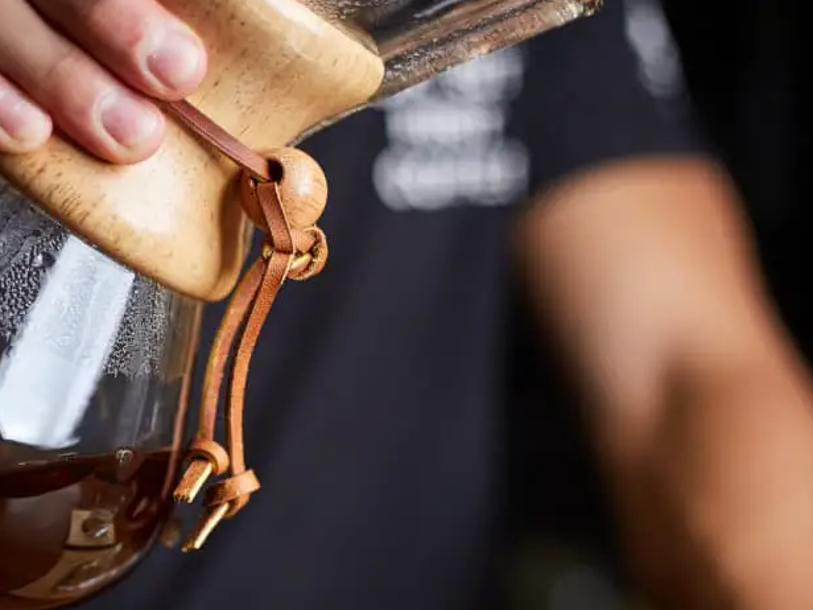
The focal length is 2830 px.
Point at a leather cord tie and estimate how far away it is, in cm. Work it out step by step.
Pixel: (251, 301)
Edges: (198, 548), (277, 148)
Span in the image = sqrt((277 - 198)^2 + (548 - 148)^2) = 408 px
True span ≈ 10.0 cm
Distance from the camera = focal length * true span / span in the image = 2830 * 10.0 / 408 = 69.4 cm
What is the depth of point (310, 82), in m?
0.684
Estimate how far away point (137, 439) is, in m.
0.720
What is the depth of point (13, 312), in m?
0.704
